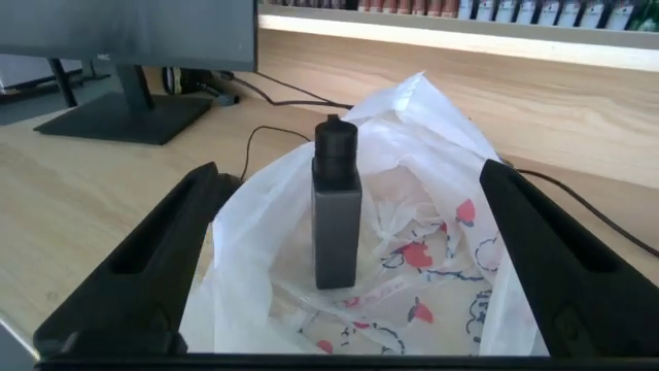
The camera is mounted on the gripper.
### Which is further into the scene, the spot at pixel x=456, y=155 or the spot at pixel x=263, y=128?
the spot at pixel x=263, y=128

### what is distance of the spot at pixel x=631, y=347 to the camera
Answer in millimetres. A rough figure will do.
63mm

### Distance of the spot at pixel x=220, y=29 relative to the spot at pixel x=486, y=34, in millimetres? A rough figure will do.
319mm

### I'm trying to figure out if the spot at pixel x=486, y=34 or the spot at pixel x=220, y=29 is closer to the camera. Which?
the spot at pixel x=486, y=34

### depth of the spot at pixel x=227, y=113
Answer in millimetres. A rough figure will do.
593mm

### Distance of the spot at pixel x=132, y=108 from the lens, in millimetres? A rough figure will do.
563mm

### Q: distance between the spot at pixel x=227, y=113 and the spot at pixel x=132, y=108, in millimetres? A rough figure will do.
154mm

